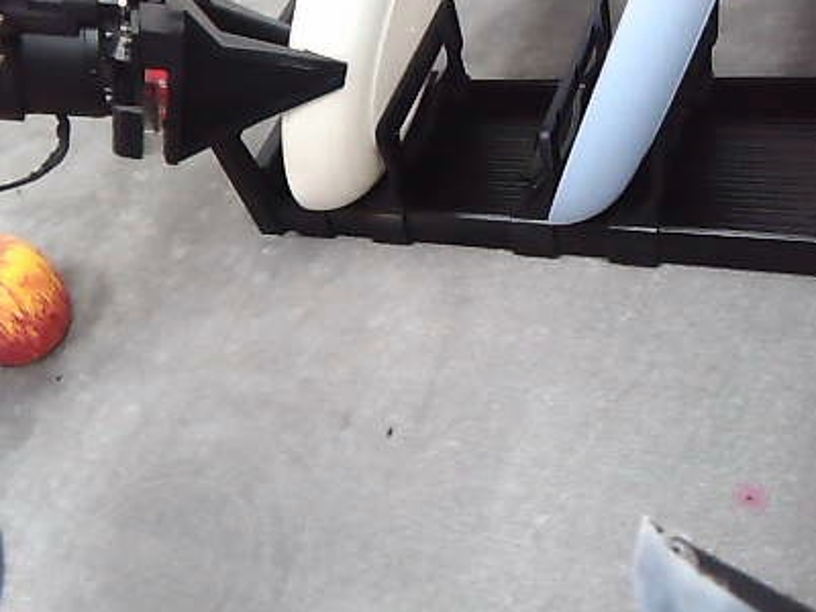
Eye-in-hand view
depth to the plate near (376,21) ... 397mm
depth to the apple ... 508mm
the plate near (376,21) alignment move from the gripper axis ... right by 16mm, then up by 68mm
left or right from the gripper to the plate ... right
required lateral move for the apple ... left
